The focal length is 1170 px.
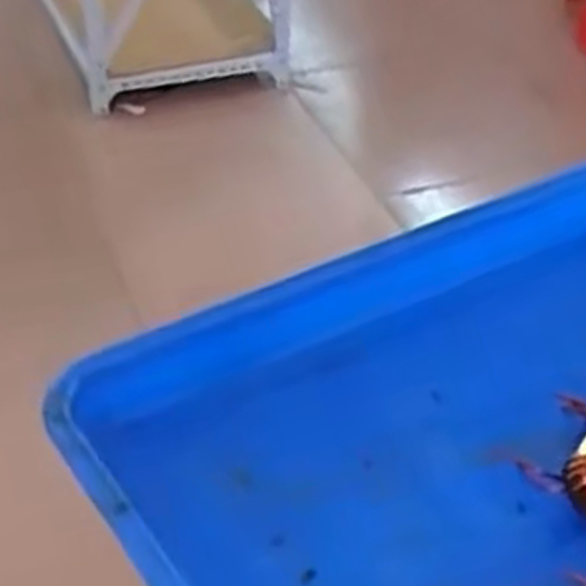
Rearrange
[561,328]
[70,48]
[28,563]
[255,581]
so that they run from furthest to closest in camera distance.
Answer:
1. [70,48]
2. [28,563]
3. [561,328]
4. [255,581]

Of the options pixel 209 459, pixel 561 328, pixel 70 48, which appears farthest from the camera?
pixel 70 48

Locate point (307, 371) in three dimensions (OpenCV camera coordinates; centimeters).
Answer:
(0.6, 3.4, 51.0)

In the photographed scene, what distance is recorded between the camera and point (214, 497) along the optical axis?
1.523 feet

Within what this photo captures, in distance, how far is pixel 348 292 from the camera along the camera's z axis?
540 millimetres

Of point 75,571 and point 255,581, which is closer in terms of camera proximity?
point 255,581

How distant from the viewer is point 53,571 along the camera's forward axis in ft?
5.707

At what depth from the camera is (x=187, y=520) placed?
0.456 m

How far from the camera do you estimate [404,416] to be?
49.5 centimetres

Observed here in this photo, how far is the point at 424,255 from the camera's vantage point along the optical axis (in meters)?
0.555

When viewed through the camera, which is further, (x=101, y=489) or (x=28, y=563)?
(x=28, y=563)

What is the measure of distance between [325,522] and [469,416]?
85mm

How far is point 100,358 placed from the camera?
490mm

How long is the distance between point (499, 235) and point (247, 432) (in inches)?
6.62

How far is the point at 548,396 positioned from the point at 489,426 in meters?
0.032

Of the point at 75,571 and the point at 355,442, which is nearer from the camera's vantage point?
the point at 355,442

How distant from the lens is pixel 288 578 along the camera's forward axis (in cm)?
43.6

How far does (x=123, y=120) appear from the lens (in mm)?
2788

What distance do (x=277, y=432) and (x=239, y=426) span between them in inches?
0.67

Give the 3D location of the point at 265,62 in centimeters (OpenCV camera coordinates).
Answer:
(-6.7, -56.8, 287.3)

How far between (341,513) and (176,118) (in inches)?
95.98

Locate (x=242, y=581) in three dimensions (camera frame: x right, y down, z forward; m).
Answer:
(-0.019, 0.107, 0.432)

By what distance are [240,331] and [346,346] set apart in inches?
2.09
